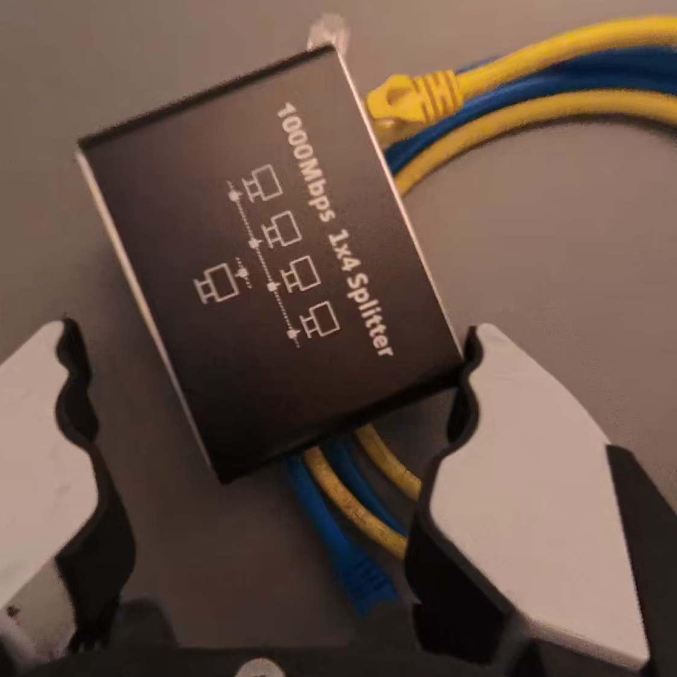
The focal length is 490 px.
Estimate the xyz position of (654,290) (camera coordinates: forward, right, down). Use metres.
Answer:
(0.153, 0.088, -0.014)

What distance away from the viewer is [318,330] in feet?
0.35

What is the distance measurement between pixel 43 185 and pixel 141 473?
0.315 ft

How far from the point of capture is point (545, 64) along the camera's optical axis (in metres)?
0.14

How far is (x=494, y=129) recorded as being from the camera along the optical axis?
0.15 metres

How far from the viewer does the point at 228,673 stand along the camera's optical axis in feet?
0.16

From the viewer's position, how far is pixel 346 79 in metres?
0.11

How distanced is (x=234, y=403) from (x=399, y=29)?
0.395 feet

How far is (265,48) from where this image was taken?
14.7 centimetres

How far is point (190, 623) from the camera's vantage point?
0.484 ft

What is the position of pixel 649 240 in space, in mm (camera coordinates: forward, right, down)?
(153, 86, -28)

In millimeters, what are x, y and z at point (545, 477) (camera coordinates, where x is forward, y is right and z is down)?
(83, 32, 22)

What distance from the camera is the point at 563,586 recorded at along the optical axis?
0.07 m

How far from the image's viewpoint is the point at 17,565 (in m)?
0.06
